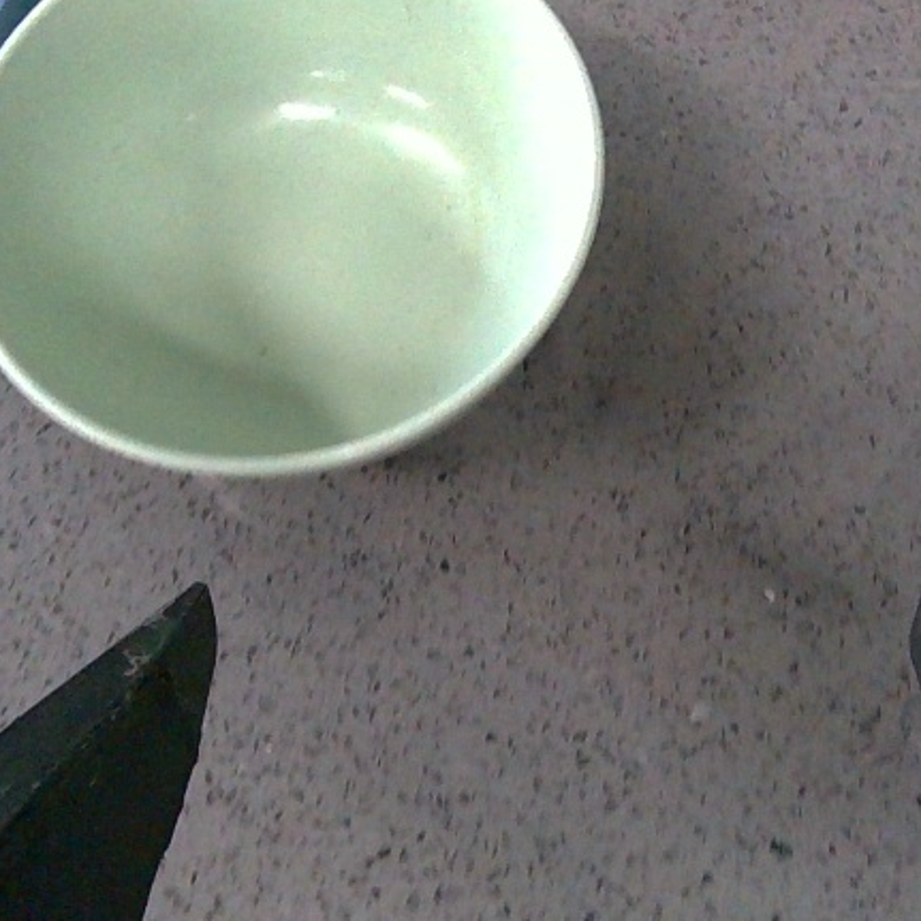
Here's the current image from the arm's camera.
left-right and up-down from the gripper's centerline to the green bowl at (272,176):
left 6 centimetres, up 1 centimetre
forward distance from the fingertips along the gripper's pointing direction to the green bowl:
16 centimetres
